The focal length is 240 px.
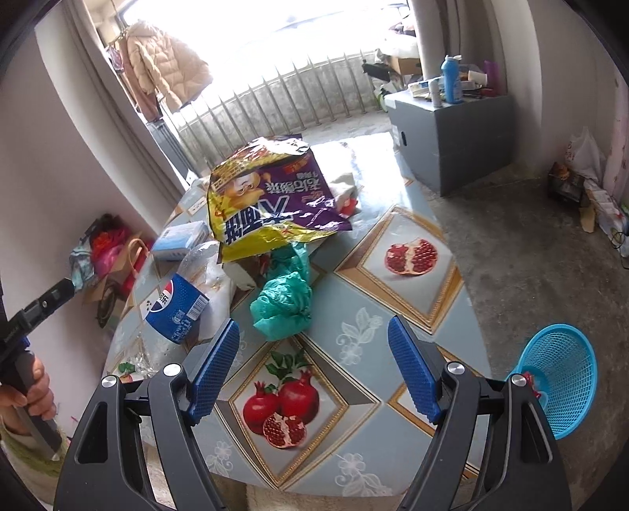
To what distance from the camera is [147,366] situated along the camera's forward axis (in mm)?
290

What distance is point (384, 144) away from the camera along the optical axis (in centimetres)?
44.0

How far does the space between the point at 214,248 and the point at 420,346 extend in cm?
39.6

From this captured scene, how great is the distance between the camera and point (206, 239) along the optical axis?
442 millimetres

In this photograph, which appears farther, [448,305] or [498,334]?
[498,334]

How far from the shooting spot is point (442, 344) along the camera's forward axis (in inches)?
7.40

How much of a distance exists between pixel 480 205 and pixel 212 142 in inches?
93.57

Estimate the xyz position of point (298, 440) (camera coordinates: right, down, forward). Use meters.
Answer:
(-0.012, 0.163, 0.176)

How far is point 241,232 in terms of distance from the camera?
26.0 cm

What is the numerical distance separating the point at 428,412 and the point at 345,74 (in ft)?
7.672

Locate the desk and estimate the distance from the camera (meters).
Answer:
(359,333), 0.227 meters

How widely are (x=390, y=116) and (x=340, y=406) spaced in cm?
118.2

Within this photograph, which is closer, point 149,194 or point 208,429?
point 208,429

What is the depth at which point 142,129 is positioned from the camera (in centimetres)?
93.2

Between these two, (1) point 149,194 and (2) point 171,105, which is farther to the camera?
(2) point 171,105

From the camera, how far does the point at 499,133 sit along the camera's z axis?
755 millimetres

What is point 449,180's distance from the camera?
0.891 meters

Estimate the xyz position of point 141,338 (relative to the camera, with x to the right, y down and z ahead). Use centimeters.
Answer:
(-29.7, 13.7, 33.1)
